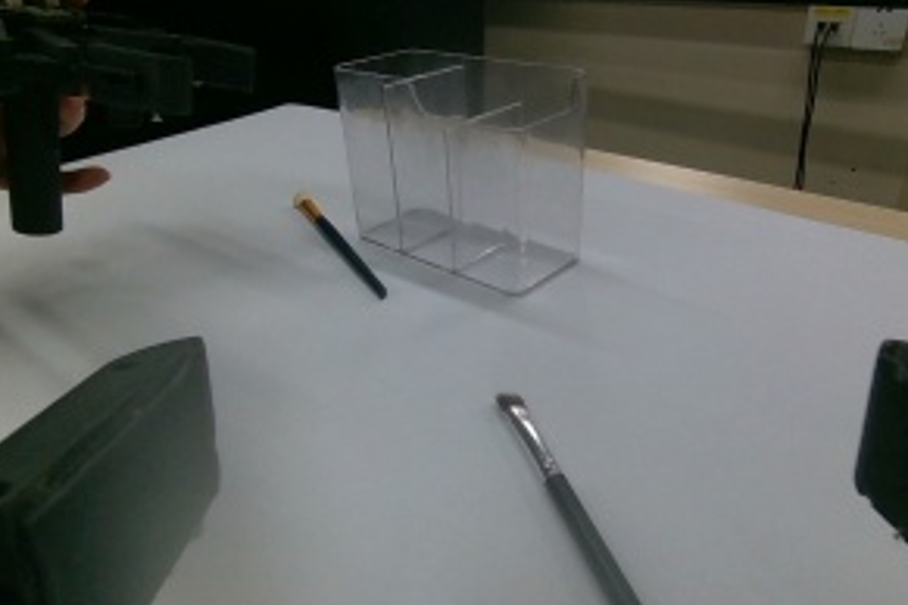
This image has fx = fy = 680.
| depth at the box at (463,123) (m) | 0.31 |
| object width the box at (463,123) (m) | 0.13 |
